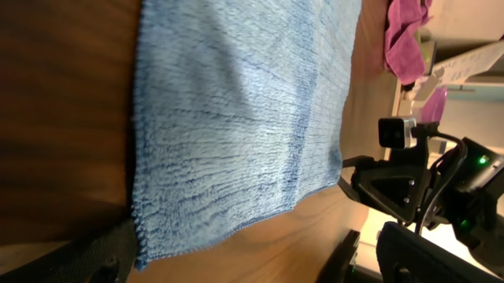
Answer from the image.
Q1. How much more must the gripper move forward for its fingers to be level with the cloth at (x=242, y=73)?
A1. 7 centimeters

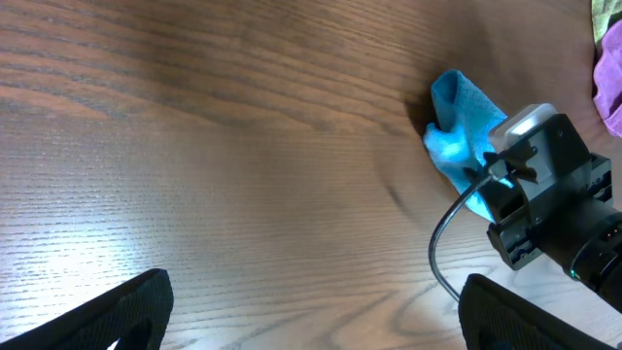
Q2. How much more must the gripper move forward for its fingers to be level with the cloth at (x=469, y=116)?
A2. 24 centimeters

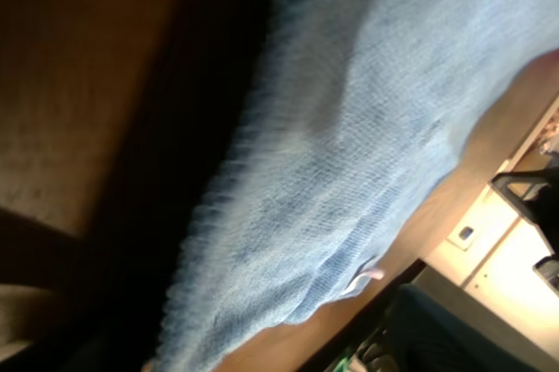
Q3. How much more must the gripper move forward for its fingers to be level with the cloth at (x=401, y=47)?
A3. 5 centimeters

